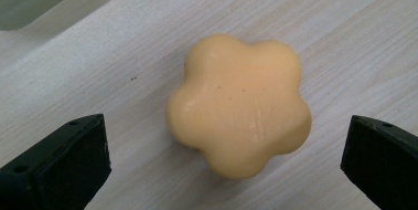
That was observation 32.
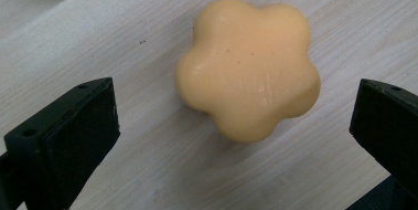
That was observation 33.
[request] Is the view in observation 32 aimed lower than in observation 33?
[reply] No
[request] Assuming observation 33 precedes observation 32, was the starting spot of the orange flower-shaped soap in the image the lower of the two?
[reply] No
